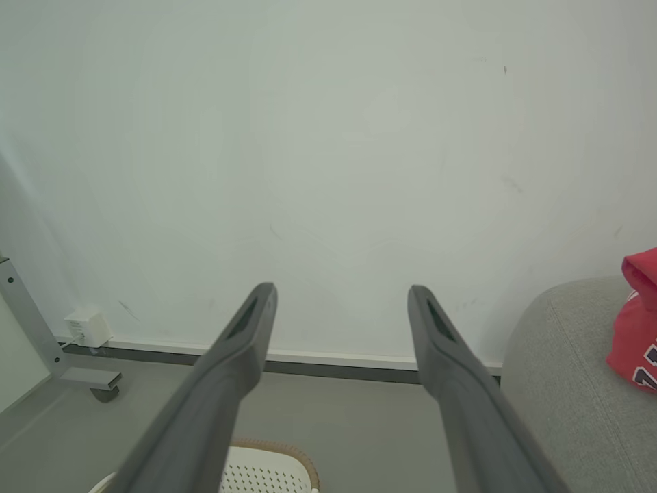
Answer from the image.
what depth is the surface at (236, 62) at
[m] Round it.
0.56
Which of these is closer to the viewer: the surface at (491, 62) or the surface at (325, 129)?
surface at (491, 62)
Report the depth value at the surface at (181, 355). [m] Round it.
0.88
